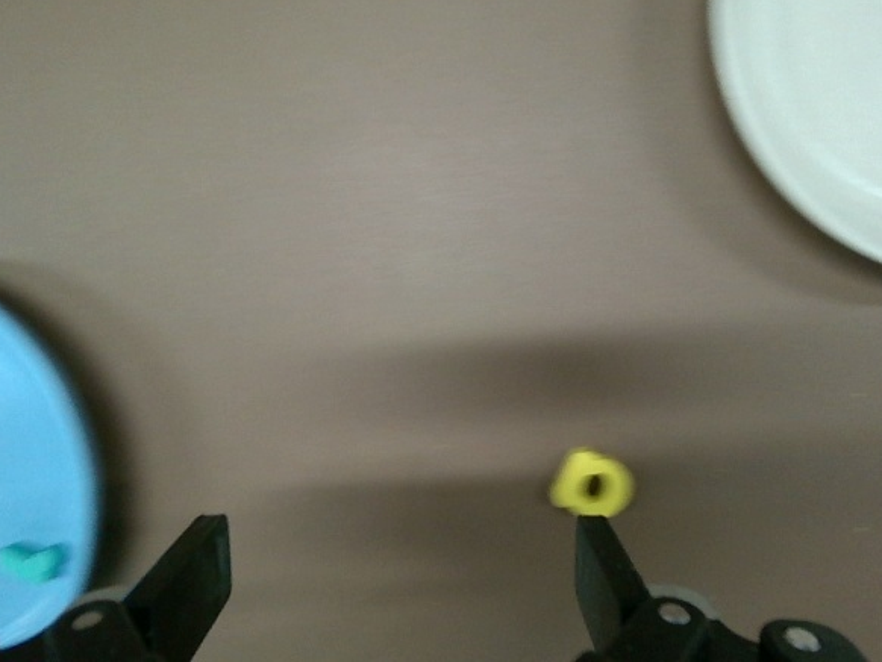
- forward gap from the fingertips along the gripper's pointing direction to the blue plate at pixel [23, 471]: 9 centimeters
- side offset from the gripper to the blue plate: left 17 centimeters
